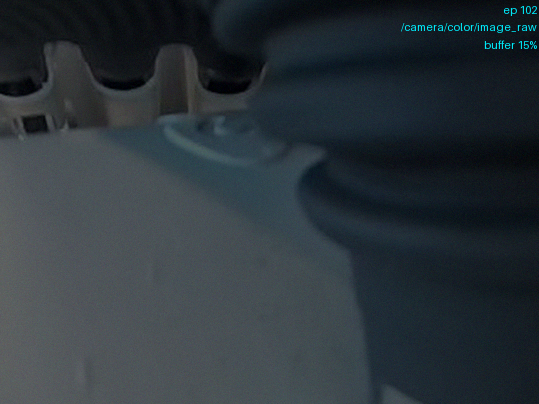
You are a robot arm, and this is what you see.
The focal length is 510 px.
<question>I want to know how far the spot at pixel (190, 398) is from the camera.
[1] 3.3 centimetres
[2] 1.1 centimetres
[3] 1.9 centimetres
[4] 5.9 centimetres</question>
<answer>4</answer>
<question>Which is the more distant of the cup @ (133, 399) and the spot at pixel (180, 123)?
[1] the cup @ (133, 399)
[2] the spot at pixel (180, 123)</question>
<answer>2</answer>
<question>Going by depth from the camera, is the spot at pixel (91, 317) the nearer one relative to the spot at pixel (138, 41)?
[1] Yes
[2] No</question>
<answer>1</answer>
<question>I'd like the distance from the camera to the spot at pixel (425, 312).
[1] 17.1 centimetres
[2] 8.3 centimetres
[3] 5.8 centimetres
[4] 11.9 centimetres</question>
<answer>3</answer>
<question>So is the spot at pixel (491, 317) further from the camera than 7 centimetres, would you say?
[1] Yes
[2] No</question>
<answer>2</answer>
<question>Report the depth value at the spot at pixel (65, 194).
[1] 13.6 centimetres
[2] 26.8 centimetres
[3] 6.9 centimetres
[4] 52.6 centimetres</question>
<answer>3</answer>
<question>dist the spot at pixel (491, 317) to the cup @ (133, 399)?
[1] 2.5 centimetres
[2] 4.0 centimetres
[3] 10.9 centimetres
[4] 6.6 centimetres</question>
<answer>2</answer>
